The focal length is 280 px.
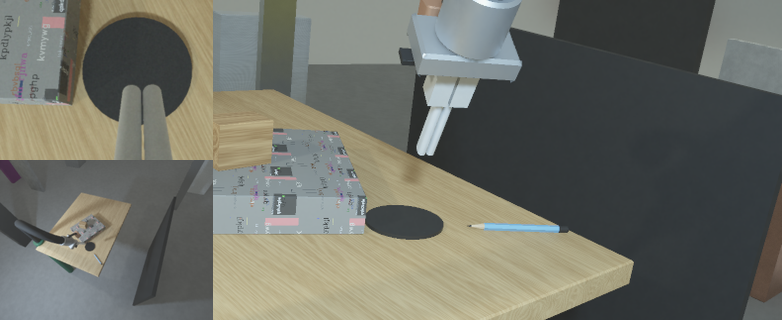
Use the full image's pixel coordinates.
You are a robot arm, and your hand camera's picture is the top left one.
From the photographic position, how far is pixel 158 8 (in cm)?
23.0

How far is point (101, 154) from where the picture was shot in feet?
0.709

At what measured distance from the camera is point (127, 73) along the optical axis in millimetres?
220

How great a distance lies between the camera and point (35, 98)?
0.613 ft

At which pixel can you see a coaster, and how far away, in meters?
[136,64], 0.220 meters

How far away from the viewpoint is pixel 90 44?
0.227 m
